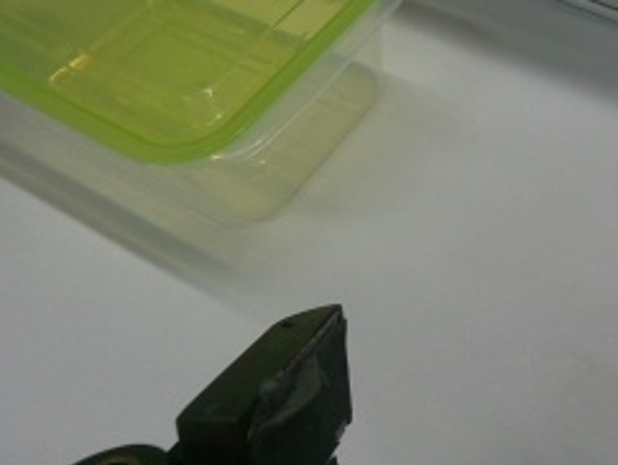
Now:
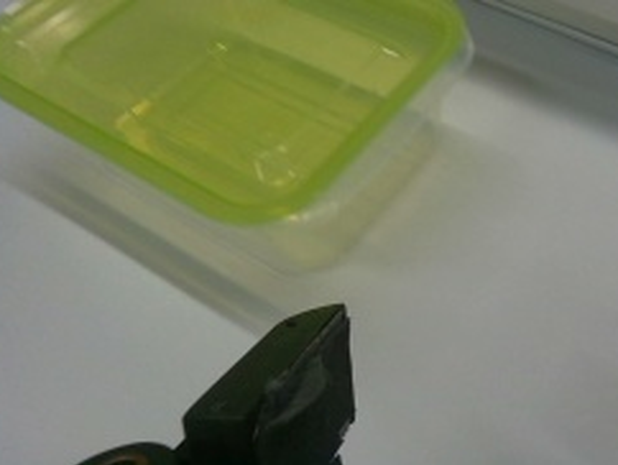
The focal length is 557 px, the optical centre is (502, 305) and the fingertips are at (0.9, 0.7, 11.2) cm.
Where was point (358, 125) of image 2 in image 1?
[283, 66]
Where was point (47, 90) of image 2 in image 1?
out of view
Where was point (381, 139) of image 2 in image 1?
[305, 80]
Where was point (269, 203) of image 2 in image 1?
[193, 143]
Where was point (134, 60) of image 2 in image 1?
[65, 10]
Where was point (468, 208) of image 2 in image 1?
[412, 157]
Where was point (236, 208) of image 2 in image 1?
[159, 149]
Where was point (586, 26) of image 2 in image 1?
out of view
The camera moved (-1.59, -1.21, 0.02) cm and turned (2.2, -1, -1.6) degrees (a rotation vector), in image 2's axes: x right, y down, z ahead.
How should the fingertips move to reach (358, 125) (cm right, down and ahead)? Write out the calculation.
Match in image 1: (283, 66)
Lens distortion: small
Without the rotation = (283, 66) rotated by (-2.2, 1, 1.6) degrees = (304, 87)
Parallax in x = 304 - 358 = -54 px
Pixels from centre = 304 - 502 = -198 px
Depth = (focal length * move right - pixels from centre * move ahead) / parallax = (557 * (-1.59) - (-198) * 0.02) / (-54) = (-885.63 - (-3.96)) / (-54) = -881.67 / (-54) = 16.3 cm
Right of the camera = (x - centre x) * depth / focal length = (358 - 502) * 16.3 / 557 = -4.2 cm
Down from the camera = (y - centre y) * depth / focal length = (125 - 305) * 16.3 / 557 = -5.3 cm
From the fingertips = (right, down, depth) - fingertips = (-4.2, -5.3, 16.3) - (0.9, 0.7, 11.2) = (-5.1, -6.0, 5.1) cm
Between the fingers? no
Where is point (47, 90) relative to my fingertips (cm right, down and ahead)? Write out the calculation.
Match in image 1: out of view, so can't triangulate
Depth by eye ~ 19.3 cm
Right of the camera = (x - centre x) * depth / focal length = (47 - 502) * 19.3 / 557 = -15.8 cm
Down from the camera = (y - centre y) * depth / focal length = (90 - 305) * 19.3 / 557 = -7.4 cm
From the fingertips = (right, down, depth) - fingertips = (-15.8, -7.4, 19.3) - (0.9, 0.7, 11.2) = (-16.7, -8.1, 8.1) cm
Between the fingers? no
